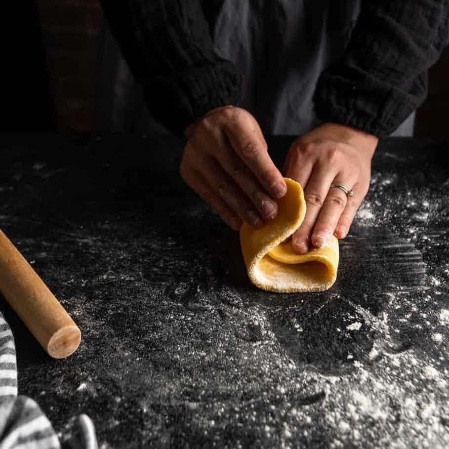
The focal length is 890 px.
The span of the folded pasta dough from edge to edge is 0.100 meters.
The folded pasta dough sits 0.932 meters from the camera.
